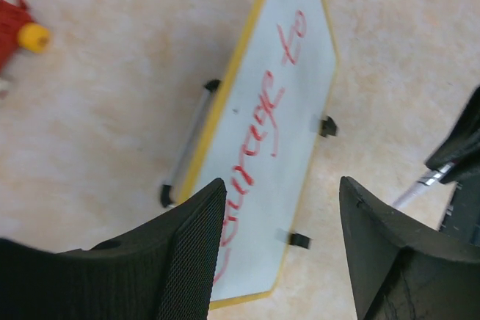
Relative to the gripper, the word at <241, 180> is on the left.
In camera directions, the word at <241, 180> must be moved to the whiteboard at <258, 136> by 0.4 inches to the right, 1.3 inches up and 0.5 inches forward.
